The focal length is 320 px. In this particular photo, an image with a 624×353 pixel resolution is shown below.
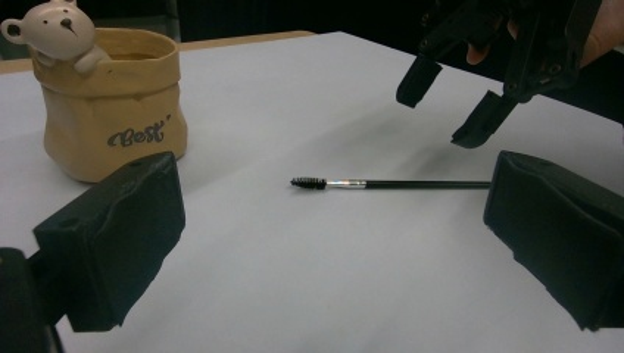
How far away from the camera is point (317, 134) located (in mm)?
300

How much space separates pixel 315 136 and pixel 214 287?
0.177 m

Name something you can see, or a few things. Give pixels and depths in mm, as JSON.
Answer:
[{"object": "brush", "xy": [383, 183], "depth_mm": 244}, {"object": "cup", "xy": [111, 111], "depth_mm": 177}, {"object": "little bear", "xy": [56, 34], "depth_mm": 145}]

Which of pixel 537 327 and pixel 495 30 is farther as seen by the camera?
pixel 495 30

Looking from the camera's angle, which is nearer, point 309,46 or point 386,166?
point 386,166

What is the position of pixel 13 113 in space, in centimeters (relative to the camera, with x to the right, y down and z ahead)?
(-23.8, -5.0, 25.3)

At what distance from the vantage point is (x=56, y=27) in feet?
0.474

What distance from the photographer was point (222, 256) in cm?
17.2

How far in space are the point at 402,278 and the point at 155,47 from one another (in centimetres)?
22.0

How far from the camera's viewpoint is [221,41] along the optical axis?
559 millimetres

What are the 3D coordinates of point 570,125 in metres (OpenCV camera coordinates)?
(0.343, -0.068, 0.420)

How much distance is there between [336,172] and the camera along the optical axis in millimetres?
253

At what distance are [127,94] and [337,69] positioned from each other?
343 millimetres

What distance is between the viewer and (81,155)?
0.185m

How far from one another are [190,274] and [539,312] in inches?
7.33

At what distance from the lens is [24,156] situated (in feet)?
0.702

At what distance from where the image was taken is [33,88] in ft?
0.959

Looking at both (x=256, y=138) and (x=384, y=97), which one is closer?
(x=256, y=138)
